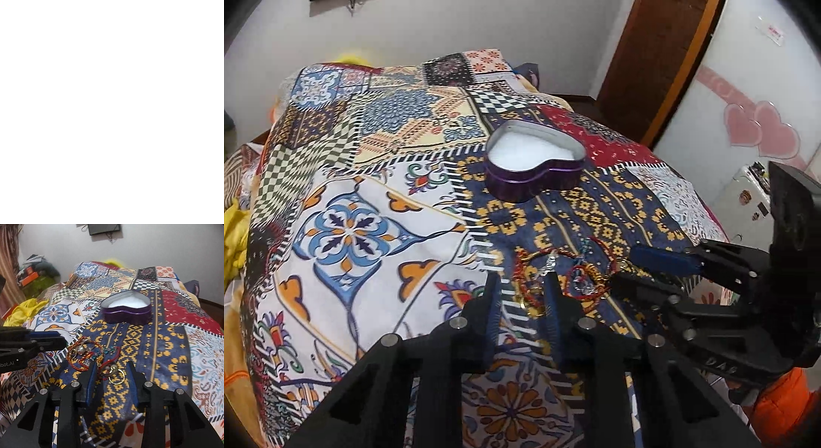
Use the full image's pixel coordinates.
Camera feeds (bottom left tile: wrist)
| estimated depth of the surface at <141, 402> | 6.2 centimeters |
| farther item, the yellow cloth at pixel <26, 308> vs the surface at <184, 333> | The yellow cloth at pixel <26, 308> |
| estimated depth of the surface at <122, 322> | 20.1 centimeters |
